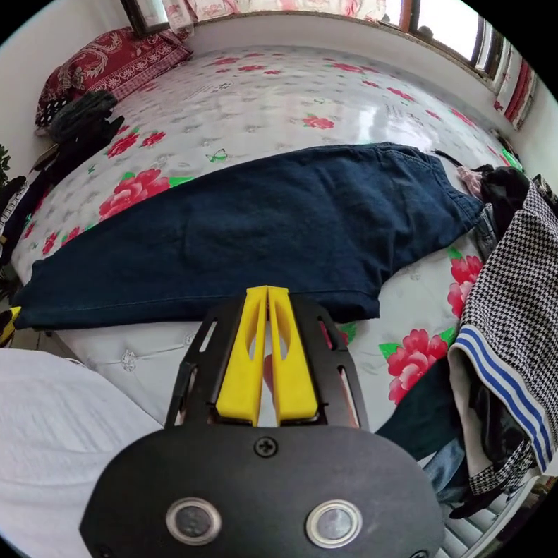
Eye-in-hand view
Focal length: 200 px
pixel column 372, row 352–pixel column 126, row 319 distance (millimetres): 462
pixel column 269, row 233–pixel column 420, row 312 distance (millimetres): 334
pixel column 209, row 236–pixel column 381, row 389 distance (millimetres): 425
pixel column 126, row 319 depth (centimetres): 30.8
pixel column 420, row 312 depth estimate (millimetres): 335
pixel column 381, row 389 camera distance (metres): 0.287
